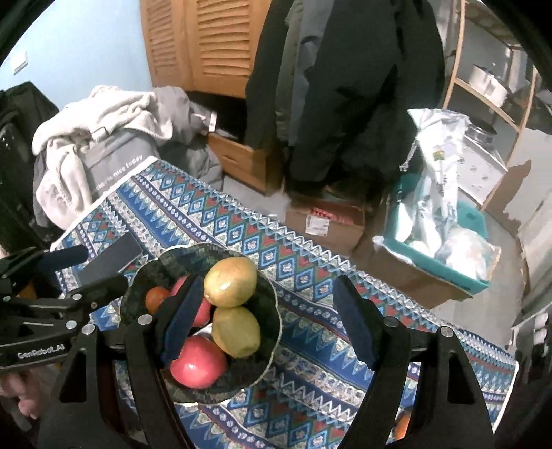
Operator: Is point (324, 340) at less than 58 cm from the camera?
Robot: Yes
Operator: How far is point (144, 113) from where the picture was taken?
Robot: 45.0 cm
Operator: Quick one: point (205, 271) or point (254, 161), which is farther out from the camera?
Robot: Point (254, 161)
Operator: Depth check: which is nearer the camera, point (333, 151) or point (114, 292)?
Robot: Point (114, 292)
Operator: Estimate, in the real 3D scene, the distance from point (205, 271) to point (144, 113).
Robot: 45.6 cm
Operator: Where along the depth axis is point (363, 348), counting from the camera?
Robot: 6.7 cm
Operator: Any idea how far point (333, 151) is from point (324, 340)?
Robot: 42.1 cm
